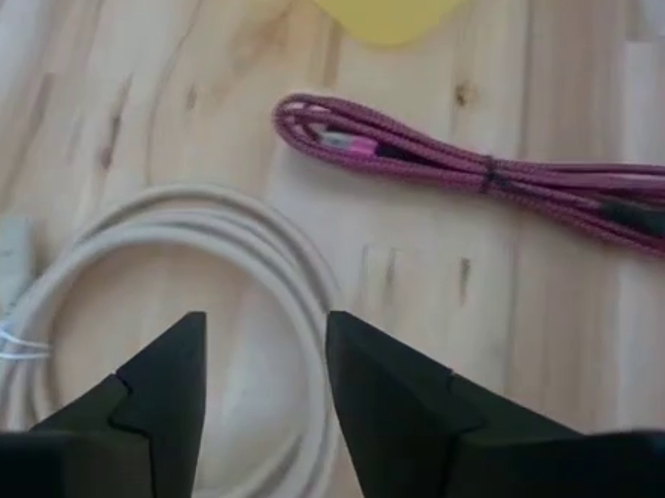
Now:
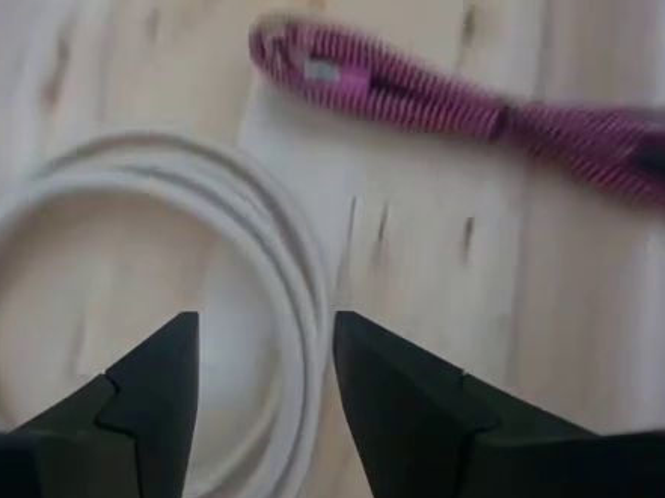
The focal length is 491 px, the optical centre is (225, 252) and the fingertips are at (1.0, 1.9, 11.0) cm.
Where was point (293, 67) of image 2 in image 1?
[311, 136]
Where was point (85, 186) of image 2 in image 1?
[138, 238]
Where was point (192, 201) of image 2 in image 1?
[227, 250]
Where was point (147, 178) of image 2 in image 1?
[189, 231]
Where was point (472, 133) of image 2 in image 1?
[465, 188]
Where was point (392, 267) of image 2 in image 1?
[400, 304]
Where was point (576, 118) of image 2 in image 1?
[553, 175]
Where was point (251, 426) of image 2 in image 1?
[277, 446]
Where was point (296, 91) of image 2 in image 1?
[314, 156]
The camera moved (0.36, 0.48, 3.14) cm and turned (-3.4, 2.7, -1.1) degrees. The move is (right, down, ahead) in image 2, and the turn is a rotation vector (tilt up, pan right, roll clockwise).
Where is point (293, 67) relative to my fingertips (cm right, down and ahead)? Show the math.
Same point in image 1: (311, 136)
Lens distortion: small
Corrected for the turn = (311, 136) rotated by (3.4, -2.7, 1.1) degrees = (291, 107)
Parallax in y = 107 - 67 = 40 px
Pixels from centre = 107 - 252 = -145 px
Depth = (focal length * move down - pixels from centre * move ahead) / parallax = (491 * 0.48 - (-145) * 3.14) / 40 = (235.68 - (-455.3)) / 40 = 690.98 / 40 = 17.3 cm
Right of the camera = (x - centre x) * depth / focal length = (293 - 225) * 17.3 / 491 = 2.4 cm
Down from the camera = (y - centre y) * depth / focal length = (67 - 252) * 17.3 / 491 = -6.5 cm
From the fingertips = (right, down, depth) - fingertips = (2.4, -6.5, 17.3) - (1.0, 1.9, 11.0) = (1.4, -8.4, 6.3) cm
Would the fingertips close on that exact spot? no
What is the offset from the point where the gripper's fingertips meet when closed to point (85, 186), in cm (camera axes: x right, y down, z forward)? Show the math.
Same point in image 1: (138, 238)
Lens distortion: small
Corrected for the turn = (138, 238) rotated by (3.4, -2.7, 1.1) degrees = (114, 207)
Parallax in x = 114 - 85 = 29 px
Pixels from centre = 114 - 225 = -111 px
Depth = (focal length * move right - pixels from centre * move ahead) / parallax = (491 * 0.36 - (-111) * 3.14) / 29 = (176.76 - (-348.54)) / 29 = 525.3 / 29 = 18.1 cm
Right of the camera = (x - centre x) * depth / focal length = (85 - 225) * 18.1 / 491 = -5.2 cm
Down from the camera = (y - centre y) * depth / focal length = (186 - 252) * 18.1 / 491 = -2.4 cm
From the fingertips = (right, down, depth) - fingertips = (-5.2, -2.4, 18.1) - (1.0, 1.9, 11.0) = (-6.2, -4.3, 7.1) cm
Would the fingertips close on that exact spot? no
